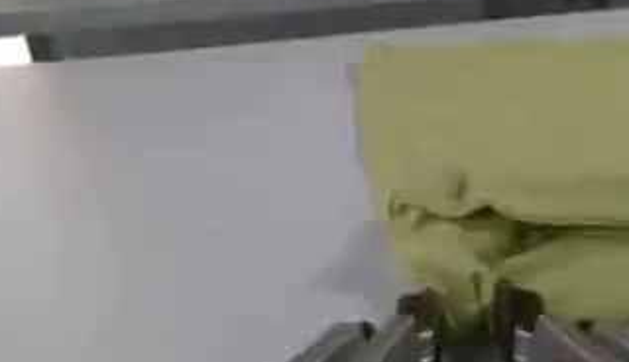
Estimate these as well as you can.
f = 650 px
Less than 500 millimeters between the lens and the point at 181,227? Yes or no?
yes

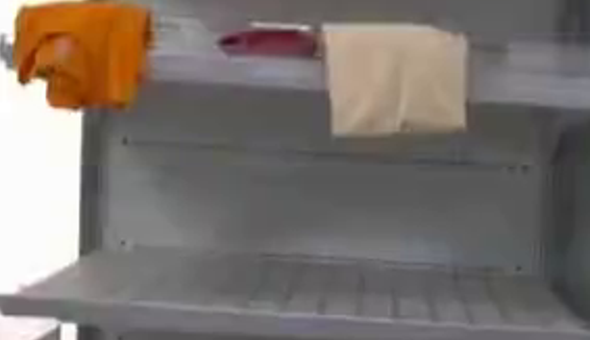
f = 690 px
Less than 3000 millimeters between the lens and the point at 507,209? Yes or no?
yes

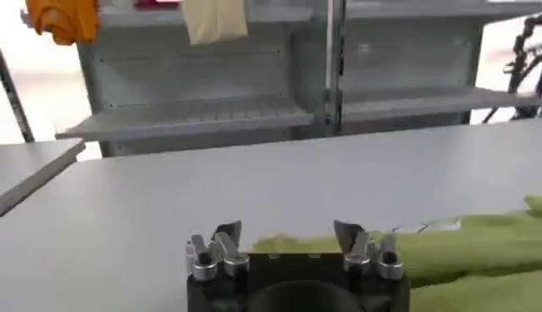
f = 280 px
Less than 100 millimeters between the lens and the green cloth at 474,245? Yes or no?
no

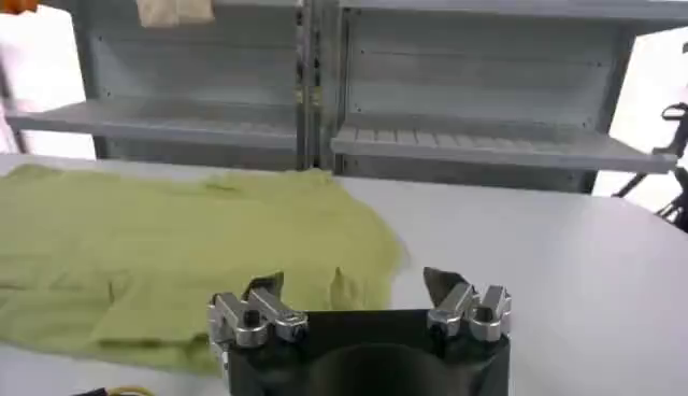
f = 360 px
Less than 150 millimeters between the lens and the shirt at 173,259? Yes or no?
no

